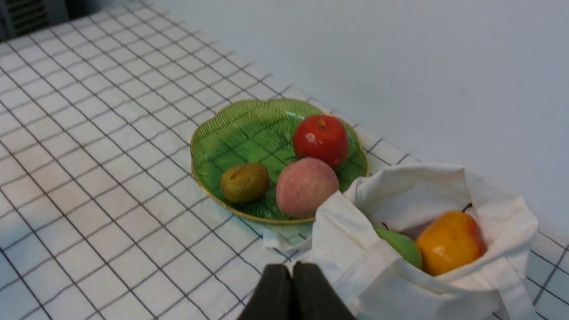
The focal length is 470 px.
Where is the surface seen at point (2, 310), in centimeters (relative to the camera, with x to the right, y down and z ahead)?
(-29.7, 16.0, 48.5)

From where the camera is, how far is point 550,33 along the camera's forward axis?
0.525 meters

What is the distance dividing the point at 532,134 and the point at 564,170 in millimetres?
59

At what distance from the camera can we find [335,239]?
1.591 feet

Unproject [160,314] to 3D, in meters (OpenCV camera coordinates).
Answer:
(-0.134, 0.168, 0.500)

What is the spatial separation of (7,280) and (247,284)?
266 millimetres

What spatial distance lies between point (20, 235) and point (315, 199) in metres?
0.359

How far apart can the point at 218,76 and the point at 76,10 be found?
560 millimetres

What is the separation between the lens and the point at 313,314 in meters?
0.088

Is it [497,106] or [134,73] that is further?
[134,73]

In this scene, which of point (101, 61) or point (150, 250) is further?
point (101, 61)

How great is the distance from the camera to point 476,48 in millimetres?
588

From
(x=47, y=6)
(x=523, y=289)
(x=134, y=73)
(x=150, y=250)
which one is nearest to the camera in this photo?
(x=523, y=289)

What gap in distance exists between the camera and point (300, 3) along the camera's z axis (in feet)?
2.430

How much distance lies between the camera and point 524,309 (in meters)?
0.451

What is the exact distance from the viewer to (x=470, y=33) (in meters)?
0.584

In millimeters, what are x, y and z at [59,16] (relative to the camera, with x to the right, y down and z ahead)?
(-518, -330, 1087)

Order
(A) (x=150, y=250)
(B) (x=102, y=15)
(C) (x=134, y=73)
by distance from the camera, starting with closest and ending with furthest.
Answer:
(A) (x=150, y=250), (C) (x=134, y=73), (B) (x=102, y=15)

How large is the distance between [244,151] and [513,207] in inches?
14.57

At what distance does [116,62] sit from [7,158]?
27.4cm

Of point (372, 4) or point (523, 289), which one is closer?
point (523, 289)

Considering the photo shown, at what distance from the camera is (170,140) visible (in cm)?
71.1

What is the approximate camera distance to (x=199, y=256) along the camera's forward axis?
563 millimetres
